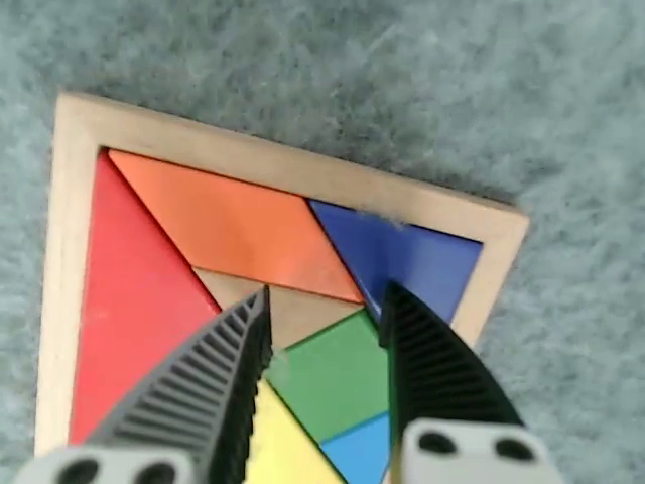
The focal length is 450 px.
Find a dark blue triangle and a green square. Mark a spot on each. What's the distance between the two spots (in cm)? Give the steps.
Dark blue triangle: at (413, 257), depth ≈ 12.4 cm
Green square: at (333, 378), depth ≈ 13.6 cm
Difference in the image plane ≈ 4.2 cm
Depth difference = 13.6 - 12.4 = 1.2 cm
Total distance = sqrt(difference in the image plane^2 + depth difference^2) = sqrt(4.2^2 + 1.2^2) = 4.4 cm
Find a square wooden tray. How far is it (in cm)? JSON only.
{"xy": [271, 155], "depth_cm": 11.2}
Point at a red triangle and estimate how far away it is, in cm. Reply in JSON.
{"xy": [127, 303], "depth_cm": 12.5}
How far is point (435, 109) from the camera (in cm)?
11.7
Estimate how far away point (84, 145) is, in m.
0.109
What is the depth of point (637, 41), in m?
0.112
